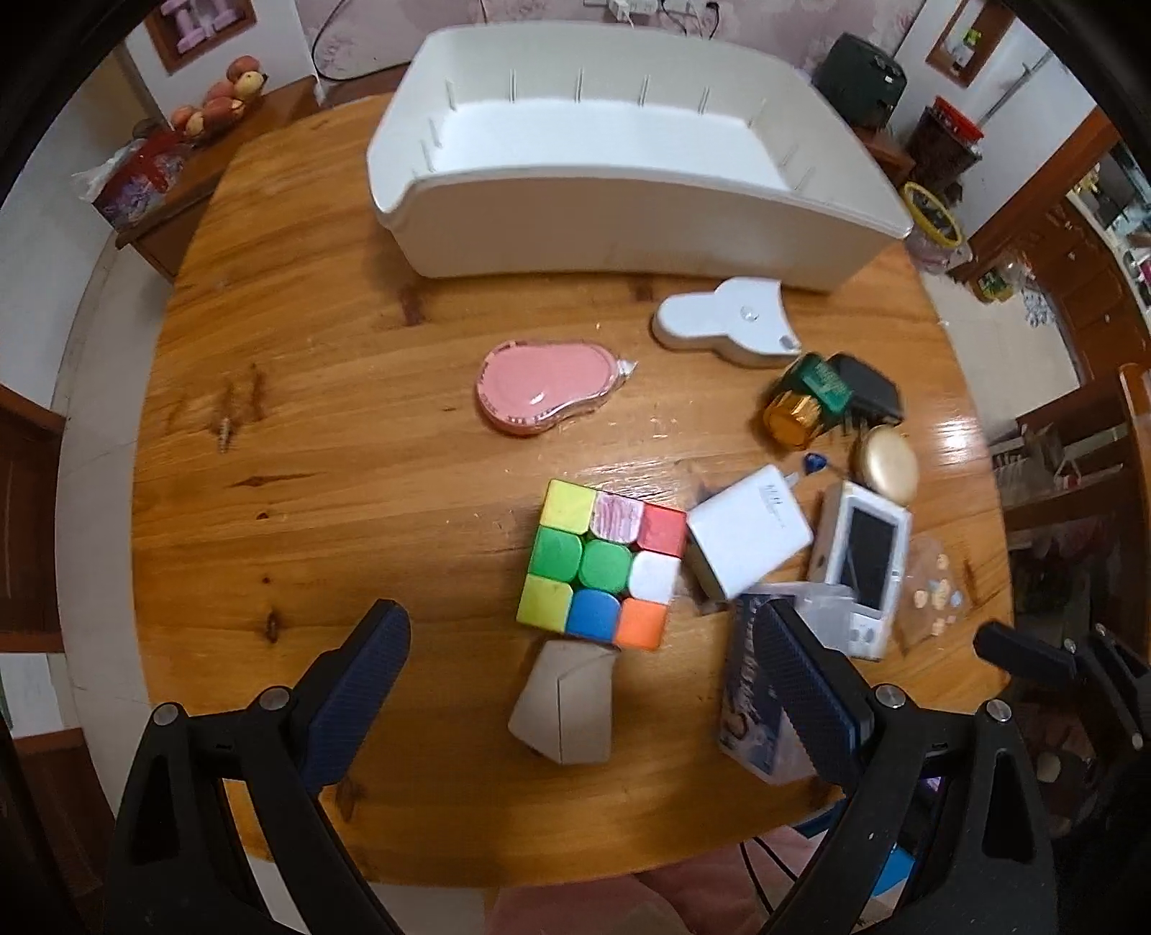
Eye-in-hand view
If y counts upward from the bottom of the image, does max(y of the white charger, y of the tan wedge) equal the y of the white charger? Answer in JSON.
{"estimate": "yes"}

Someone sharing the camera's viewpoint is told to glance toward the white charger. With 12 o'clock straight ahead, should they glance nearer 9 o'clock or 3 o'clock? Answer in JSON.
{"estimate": "3 o'clock"}

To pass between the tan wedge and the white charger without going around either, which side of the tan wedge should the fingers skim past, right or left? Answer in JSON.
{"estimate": "right"}

